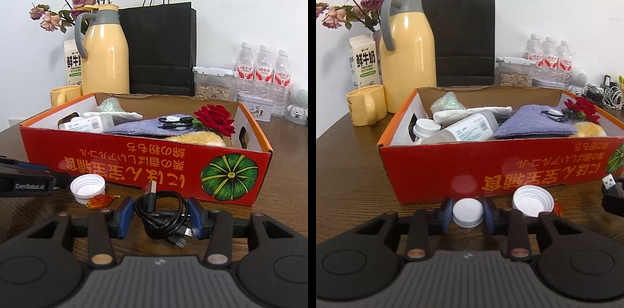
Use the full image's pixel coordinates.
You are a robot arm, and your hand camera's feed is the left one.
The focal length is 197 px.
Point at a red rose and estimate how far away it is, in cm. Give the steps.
Pixel: (214, 118)
Edges: (203, 105), (231, 134)
Size in pixels = √((231 − 203)² + (134 − 105)²) = 40 px
True size ≈ 5.2 cm
Distance from the camera = focal length × true size ÷ size in pixels = 197 × 5.2 ÷ 40 = 25.6 cm
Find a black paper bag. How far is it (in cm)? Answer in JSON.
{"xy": [160, 48], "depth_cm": 52.8}
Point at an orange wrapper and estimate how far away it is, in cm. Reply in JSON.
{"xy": [100, 200], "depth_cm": 20.1}
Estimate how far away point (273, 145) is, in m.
0.359
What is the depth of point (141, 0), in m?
0.552
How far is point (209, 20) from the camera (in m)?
0.529
